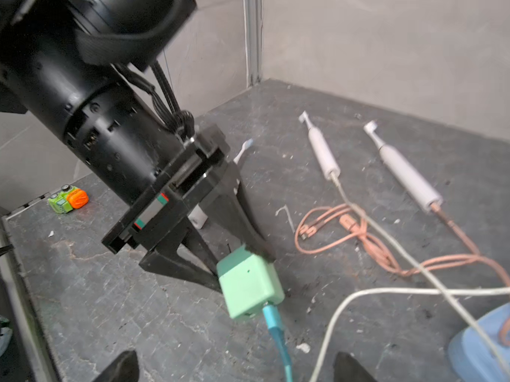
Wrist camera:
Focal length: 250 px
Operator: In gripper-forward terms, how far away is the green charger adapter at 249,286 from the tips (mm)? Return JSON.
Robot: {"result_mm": 81}
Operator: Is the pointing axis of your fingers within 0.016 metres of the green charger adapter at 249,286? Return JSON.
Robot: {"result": false}
